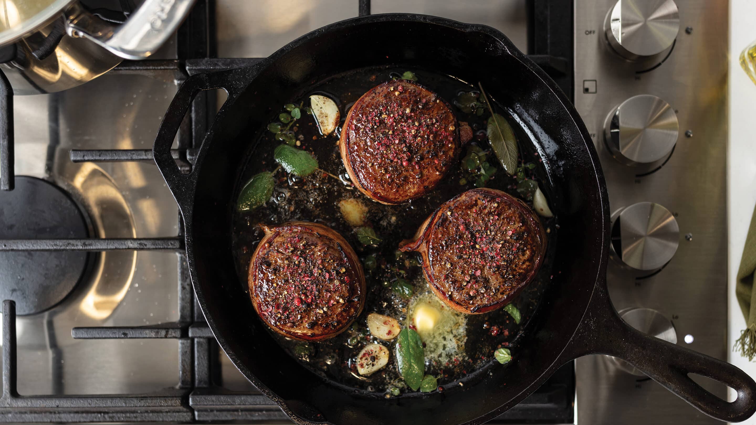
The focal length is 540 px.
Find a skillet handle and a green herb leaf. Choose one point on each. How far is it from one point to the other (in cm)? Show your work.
Skillet handle: pixel (173, 125), depth ~ 34.1 cm
Green herb leaf: pixel (503, 142), depth ~ 39.5 cm
Gap across the image ~ 22.0 cm
Depth gap = 39.5 - 34.1 = 5.4 cm
Distance = sqrt(gap across the image**2 + depth gap**2) = sqrt(22.0**2 + 5.4**2) = 22.7 cm
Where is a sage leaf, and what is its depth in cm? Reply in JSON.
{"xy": [410, 357], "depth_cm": 39.1}
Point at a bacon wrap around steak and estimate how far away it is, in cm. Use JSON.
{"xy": [479, 249], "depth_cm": 37.4}
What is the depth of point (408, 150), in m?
0.372
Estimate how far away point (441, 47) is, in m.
0.388
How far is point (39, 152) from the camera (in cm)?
40.7
